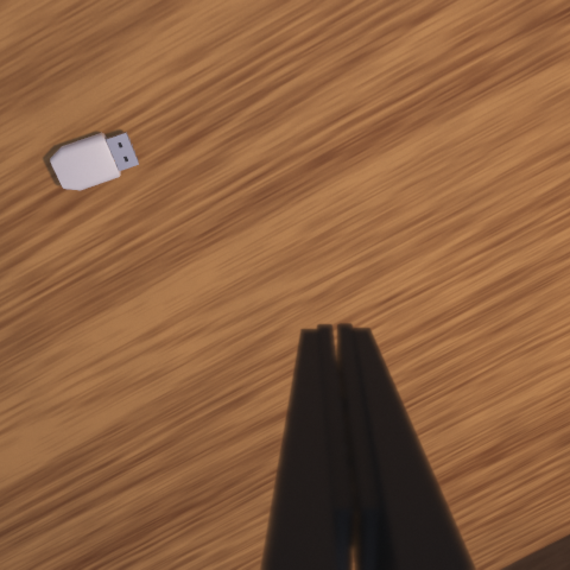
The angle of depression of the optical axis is 61°.
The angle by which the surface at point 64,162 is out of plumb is 83°.
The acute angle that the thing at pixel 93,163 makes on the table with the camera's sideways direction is 16°.
